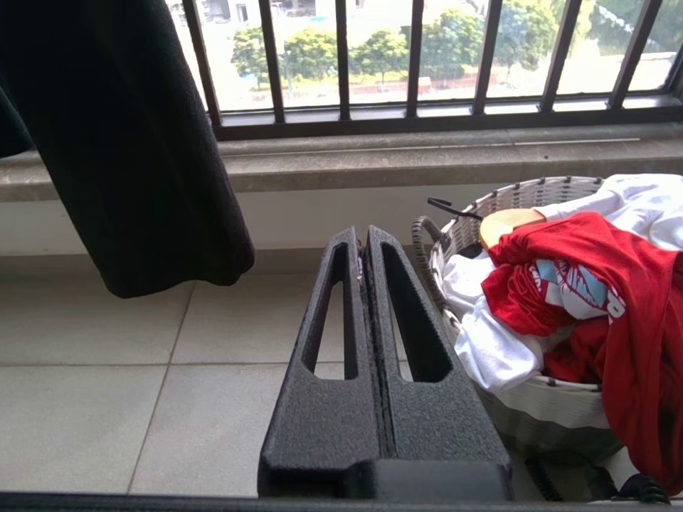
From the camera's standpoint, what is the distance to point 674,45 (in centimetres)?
88.1

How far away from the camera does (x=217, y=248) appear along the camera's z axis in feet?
0.98

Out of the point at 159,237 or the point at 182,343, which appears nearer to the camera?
the point at 159,237

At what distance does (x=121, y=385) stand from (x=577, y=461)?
785mm

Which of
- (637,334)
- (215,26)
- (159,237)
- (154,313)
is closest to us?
(159,237)

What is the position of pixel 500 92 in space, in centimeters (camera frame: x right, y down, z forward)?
(30.5, -31.5, 90.9)

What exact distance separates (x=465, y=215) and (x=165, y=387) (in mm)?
624

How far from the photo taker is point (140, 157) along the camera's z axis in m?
0.26

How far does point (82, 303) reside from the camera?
1.01 metres

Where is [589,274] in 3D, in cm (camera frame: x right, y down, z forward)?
(23.5, 1.7, 45.0)

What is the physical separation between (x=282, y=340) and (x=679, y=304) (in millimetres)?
658

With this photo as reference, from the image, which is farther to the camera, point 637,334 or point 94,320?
point 94,320

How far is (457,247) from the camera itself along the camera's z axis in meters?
0.66

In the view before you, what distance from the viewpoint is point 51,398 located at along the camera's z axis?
84.6cm

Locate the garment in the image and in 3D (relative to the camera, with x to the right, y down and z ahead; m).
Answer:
(647,299), at (0.282, 0.041, 0.438)

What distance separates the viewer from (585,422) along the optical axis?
0.53m

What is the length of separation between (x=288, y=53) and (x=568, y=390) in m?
0.71

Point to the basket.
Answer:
(533, 191)

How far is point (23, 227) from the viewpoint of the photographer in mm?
972
